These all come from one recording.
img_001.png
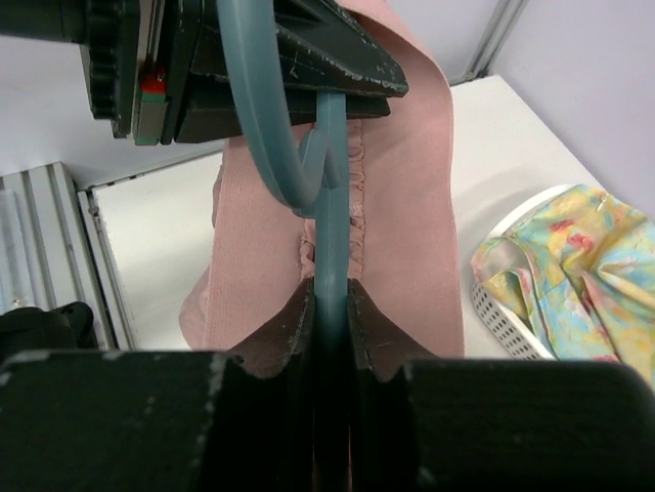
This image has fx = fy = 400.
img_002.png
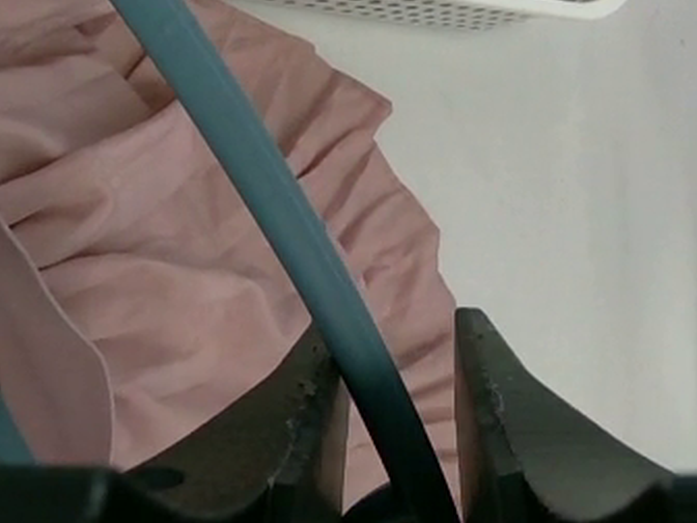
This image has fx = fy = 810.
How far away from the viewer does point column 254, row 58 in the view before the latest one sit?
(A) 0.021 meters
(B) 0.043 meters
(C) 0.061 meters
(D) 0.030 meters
C
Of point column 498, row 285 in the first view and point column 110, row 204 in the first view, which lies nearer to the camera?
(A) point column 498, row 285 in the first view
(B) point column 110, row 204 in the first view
A
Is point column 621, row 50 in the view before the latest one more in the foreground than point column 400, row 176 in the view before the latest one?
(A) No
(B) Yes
A
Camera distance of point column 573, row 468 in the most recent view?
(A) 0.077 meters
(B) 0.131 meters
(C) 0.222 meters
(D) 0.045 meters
A
